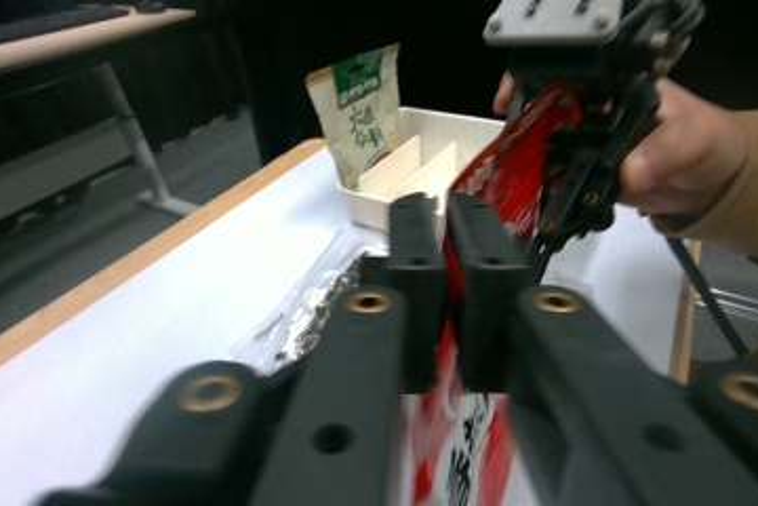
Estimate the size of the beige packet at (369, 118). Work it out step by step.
Physical size ≈ 11.7 cm
Endpoints: (349, 59), (383, 157)
Size in the image = √((383 − 349)² + (157 − 59)²) = 104 px
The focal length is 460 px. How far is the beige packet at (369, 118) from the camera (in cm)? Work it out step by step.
Distance = focal length × physical size / size in the image = 460 × 11.7 / 104 = 51.8 cm
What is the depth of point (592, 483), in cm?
5.3
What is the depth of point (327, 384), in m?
0.06
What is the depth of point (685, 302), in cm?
40.9
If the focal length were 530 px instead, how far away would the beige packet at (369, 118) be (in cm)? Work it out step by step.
Distance = focal length × physical size / size in the image = 530 × 11.7 / 104 = 59.6 cm
